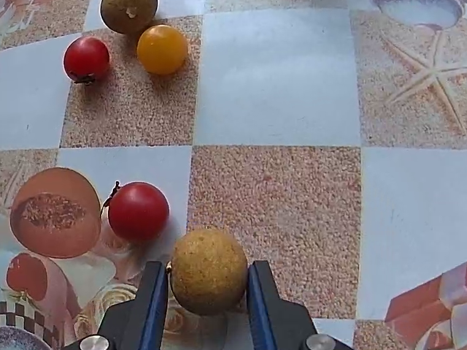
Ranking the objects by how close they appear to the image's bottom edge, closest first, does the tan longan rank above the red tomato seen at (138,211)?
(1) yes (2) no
(1)
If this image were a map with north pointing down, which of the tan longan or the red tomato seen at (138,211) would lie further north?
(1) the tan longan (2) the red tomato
(1)
